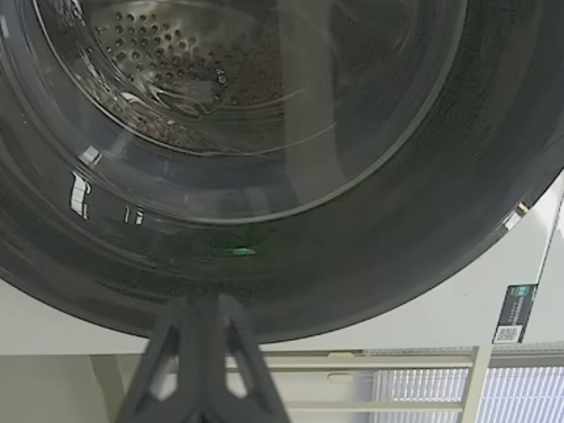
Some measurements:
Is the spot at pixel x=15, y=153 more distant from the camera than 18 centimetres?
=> yes
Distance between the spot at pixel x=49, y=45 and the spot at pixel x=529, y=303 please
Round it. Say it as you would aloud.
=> forty-one centimetres
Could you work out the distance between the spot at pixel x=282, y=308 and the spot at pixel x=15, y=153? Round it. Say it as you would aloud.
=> twenty-three centimetres
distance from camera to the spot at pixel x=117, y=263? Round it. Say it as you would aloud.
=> forty-nine centimetres
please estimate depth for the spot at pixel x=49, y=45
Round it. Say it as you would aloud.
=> forty-four centimetres
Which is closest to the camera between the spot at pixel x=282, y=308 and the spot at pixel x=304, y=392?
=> the spot at pixel x=282, y=308
